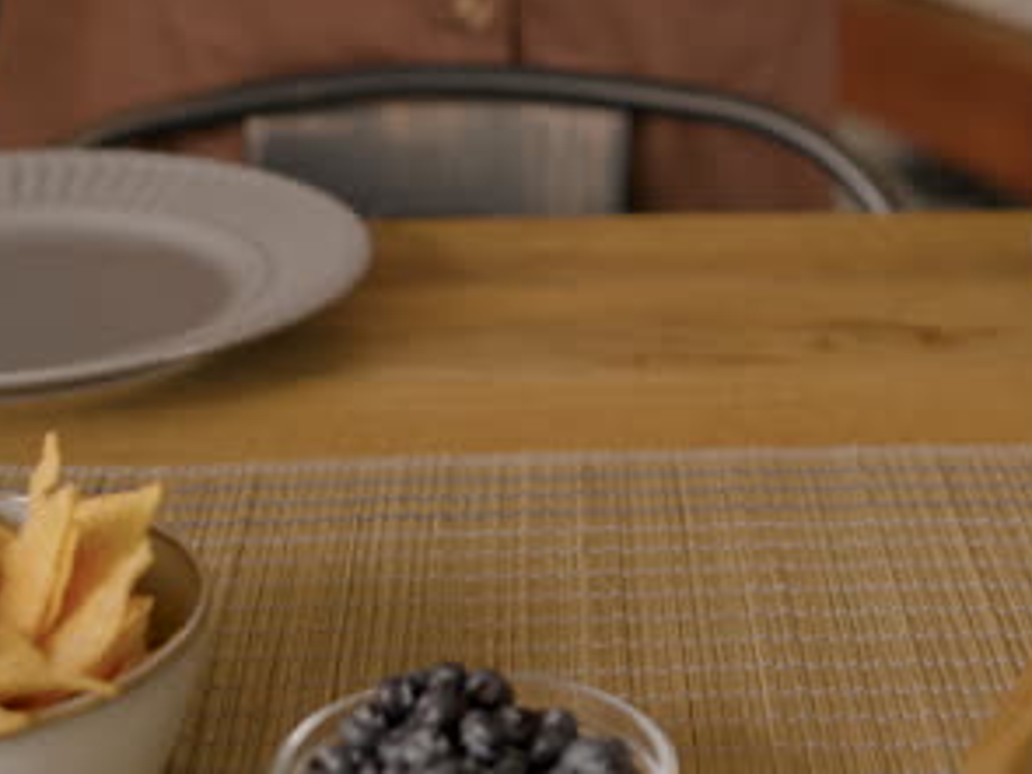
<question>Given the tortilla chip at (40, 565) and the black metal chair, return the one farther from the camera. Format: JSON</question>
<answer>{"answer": "black metal chair"}</answer>
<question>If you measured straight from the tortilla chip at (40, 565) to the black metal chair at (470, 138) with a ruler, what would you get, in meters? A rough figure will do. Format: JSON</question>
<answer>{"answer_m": 0.7}</answer>
